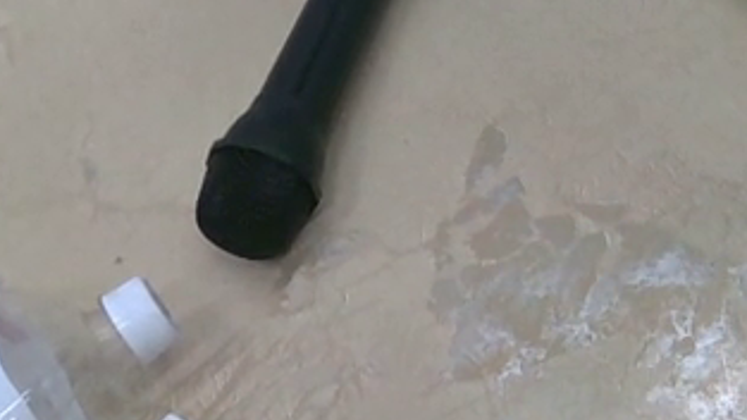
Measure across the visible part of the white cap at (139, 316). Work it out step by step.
Real size: about 2.9 cm
Edges: (120, 287), (163, 353)
Size in the image = sqrt((163 - 120)^2 + (353 - 287)^2) = 79 px
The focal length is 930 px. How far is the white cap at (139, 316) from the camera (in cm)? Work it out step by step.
Depth = focal length * real size / size in the image = 930 * 2.9 / 79 = 34.1 cm
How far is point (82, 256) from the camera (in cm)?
42.5
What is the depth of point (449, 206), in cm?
38.8
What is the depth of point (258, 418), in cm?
37.0
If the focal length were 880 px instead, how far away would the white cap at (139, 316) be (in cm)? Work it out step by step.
Depth = focal length * real size / size in the image = 880 * 2.9 / 79 = 32.3 cm
